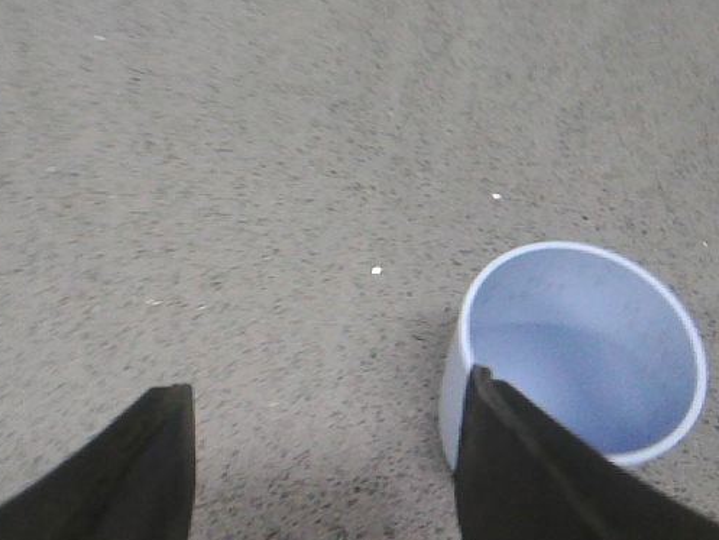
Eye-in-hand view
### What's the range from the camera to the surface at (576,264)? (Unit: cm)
It's 26 centimeters away.

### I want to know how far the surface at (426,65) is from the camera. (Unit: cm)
Roughly 45 centimeters from the viewpoint.

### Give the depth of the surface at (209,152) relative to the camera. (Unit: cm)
I'd estimate 40 centimeters.

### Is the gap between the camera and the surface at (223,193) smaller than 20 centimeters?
No.

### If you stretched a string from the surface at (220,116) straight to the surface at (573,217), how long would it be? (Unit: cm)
They're about 21 centimeters apart.

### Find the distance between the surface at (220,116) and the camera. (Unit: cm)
That's 42 centimeters.

